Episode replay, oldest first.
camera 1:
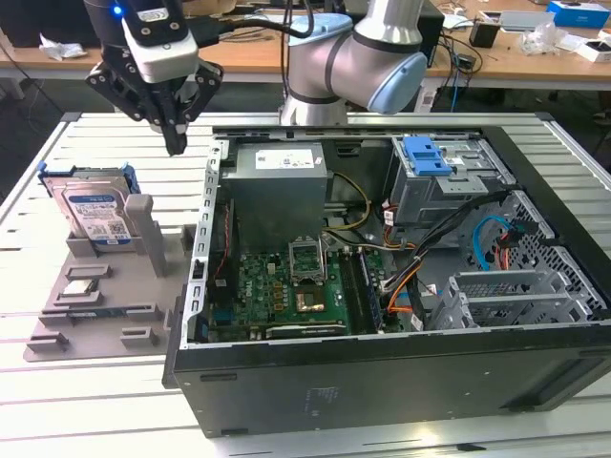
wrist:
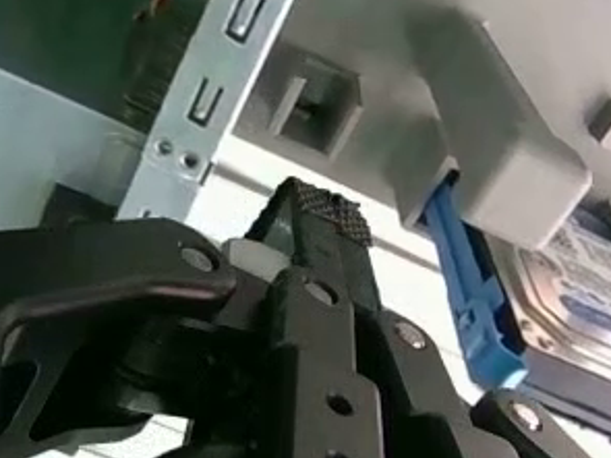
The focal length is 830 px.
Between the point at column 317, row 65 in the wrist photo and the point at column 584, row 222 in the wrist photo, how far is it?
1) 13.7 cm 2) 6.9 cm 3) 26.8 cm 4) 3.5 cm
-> 1
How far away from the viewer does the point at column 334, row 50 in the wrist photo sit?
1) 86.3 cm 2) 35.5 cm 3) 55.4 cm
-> 2
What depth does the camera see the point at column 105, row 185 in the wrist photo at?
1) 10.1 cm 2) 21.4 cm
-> 2
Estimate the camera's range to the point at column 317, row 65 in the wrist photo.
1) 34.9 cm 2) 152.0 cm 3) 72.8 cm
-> 1
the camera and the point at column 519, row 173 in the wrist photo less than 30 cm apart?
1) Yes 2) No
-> 1
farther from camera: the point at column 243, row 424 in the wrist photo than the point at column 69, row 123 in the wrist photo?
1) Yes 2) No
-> 2
